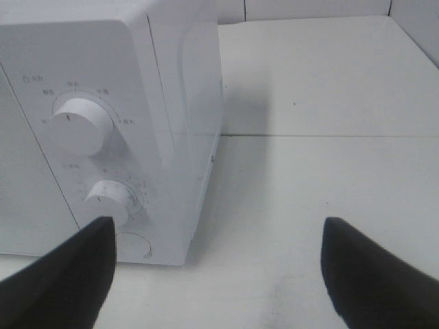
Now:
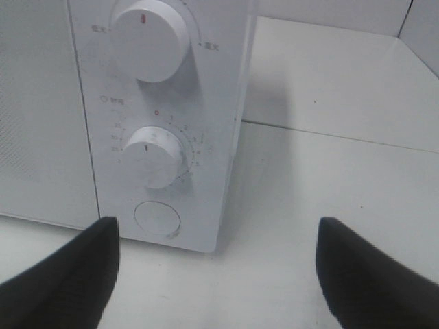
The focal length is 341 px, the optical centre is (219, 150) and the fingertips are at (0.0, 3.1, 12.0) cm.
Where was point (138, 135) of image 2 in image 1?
[94, 189]
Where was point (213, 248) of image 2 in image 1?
[183, 262]
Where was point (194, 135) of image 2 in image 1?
[138, 182]
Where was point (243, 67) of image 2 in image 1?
[160, 128]
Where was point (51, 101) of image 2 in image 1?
[29, 171]
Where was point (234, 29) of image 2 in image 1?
[140, 107]
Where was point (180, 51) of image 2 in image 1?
[100, 133]
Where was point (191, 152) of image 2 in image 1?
[140, 194]
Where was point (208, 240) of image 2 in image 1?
[176, 257]
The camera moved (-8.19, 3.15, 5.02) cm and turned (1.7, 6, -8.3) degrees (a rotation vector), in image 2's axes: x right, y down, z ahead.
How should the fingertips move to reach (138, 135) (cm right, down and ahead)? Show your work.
Match in image 1: (94, 189)
Lens distortion: small
With the camera's turn undone = (94, 189) rotated by (-1.7, -6, 8.3) degrees = (46, 179)
Disparity in x = 46 - 138 = -92 px
Pixels from centre = 46 - 219 = -173 px
Depth = (focal length × move right - pixels from centre × move ahead) / disparity = (341 × (-8.19) - (-173) × 5.02) / (-92) = (-2792.79 - (-868.46)) / (-92) = -1924.33 / (-92) = 20.9 cm
Right of the camera = (x - centre x) × depth / focal length = (138 - 219) × 20.9 / 341 = -5.0 cm
Down from the camera = (y - centre y) × depth / focal length = (135 - 150) × 20.9 / 341 = -0.9 cm
Offset = (right, down, depth) - fingertips = (-5.0, -0.9, 20.9) - (0.0, 3.1, 12.0) = (-5.0, -4.0, 8.9) cm
Between the fingers? no
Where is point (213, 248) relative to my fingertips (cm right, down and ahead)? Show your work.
Match in image 1: (183, 262)
Lens distortion: small
With the camera's turn undone = (183, 262) rotated by (-1.7, -6, 8.3) degrees = (129, 266)
Disparity in x = 129 - 213 = -84 px
Pixels from centre = 129 - 219 = -90 px
Depth = (focal length × move right - pixels from centre × move ahead) / disparity = (341 × (-8.19) - (-90) × 5.02) / (-84) = (-2792.79 - (-451.8)) / (-84) = -2340.99 / (-84) = 27.9 cm
Right of the camera = (x - centre x) × depth / focal length = (213 - 219) × 27.9 / 341 = -0.5 cm
Down from the camera = (y - centre y) × depth / focal length = (248 - 150) × 27.9 / 341 = 8.0 cm
Offset = (right, down, depth) - fingertips = (-0.5, 8.0, 27.9) - (0.0, 3.1, 12.0) = (-0.5, 4.9, 15.9) cm
Between the fingers? no
